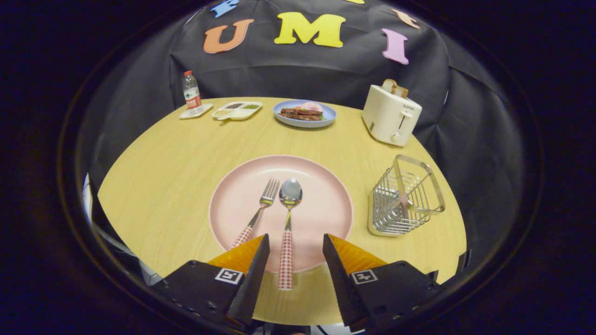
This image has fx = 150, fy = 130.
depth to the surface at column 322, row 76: 59.5cm
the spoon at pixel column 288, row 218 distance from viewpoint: 19.9cm
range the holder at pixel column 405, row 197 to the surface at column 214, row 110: 64.5cm
